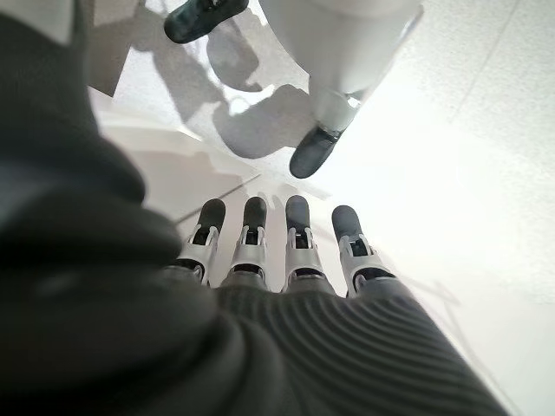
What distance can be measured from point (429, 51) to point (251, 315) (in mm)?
638

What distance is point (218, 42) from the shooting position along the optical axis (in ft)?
1.75

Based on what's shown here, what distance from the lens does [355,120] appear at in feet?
1.75

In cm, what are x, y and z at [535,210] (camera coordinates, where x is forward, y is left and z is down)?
(49.7, -55.1, 0.1)

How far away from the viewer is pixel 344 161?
54.2cm

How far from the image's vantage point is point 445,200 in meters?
0.52

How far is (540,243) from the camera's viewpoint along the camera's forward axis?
0.50 meters

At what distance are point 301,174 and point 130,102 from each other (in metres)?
0.41

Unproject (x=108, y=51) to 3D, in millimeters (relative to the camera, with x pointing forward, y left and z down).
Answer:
(567, 321, -348)

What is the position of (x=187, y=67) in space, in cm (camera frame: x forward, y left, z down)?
(54.8, 14.3, -30.2)

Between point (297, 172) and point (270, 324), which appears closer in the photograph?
point (270, 324)

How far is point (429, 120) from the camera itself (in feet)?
1.68

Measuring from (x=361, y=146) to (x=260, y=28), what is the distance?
0.31 metres

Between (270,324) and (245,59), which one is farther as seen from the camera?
(245,59)

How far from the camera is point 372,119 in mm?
526

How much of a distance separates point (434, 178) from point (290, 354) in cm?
59.2

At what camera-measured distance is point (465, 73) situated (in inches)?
19.33

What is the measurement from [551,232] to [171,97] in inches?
32.30

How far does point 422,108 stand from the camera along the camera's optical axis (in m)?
0.51

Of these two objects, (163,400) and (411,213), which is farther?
(411,213)

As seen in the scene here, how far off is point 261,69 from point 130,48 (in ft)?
0.96
